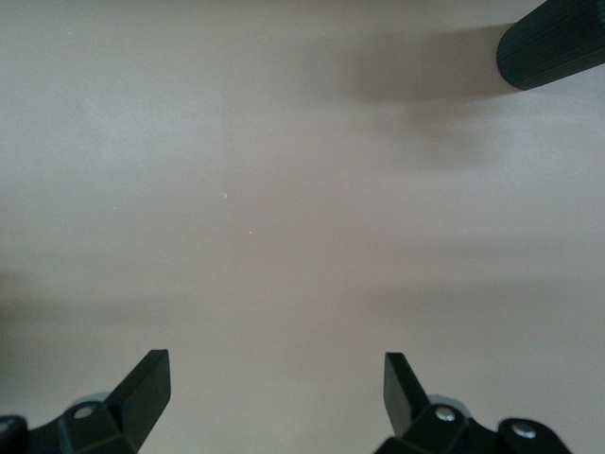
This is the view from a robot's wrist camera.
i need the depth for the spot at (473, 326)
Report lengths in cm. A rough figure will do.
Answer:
Roughly 58 centimeters from the viewpoint.
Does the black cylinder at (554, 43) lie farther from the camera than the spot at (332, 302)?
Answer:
No
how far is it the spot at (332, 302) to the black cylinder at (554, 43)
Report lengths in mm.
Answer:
I get 432 millimeters.
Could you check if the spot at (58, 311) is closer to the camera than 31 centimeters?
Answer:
No
